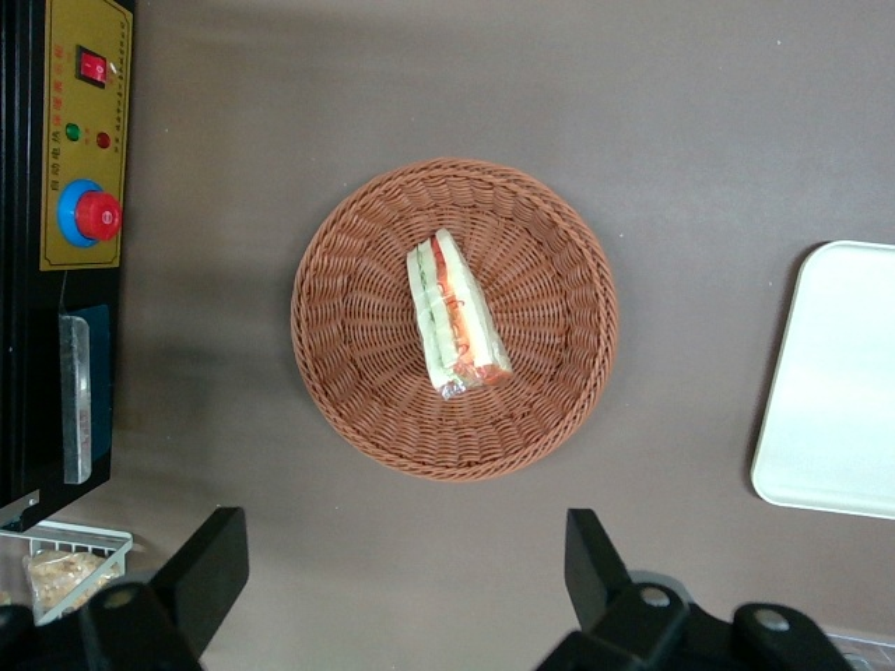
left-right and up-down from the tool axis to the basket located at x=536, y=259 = right 3.7 inches; up 2.8 inches
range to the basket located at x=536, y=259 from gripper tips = 14.9 inches
